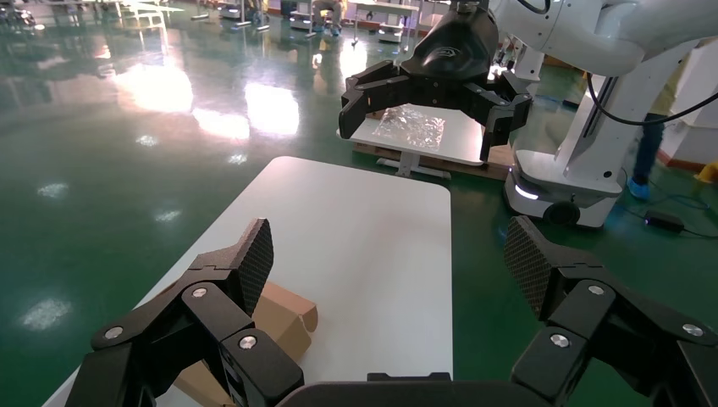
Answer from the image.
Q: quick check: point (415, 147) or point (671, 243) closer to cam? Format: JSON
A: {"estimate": "point (415, 147)"}
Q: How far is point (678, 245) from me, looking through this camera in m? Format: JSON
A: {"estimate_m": 2.2}
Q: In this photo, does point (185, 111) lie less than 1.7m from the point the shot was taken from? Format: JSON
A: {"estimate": false}
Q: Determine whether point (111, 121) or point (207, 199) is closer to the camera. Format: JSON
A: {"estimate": "point (207, 199)"}
